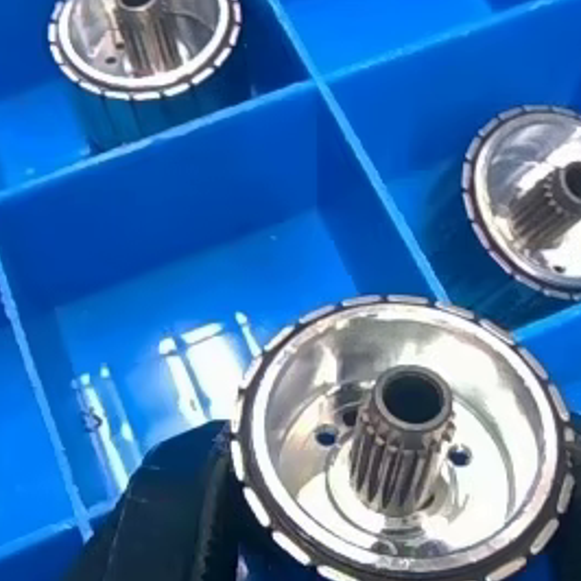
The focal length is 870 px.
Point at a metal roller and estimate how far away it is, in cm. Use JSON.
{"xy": [402, 437], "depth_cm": 8.1}
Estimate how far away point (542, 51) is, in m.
0.154
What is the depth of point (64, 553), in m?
0.114
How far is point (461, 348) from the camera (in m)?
0.094
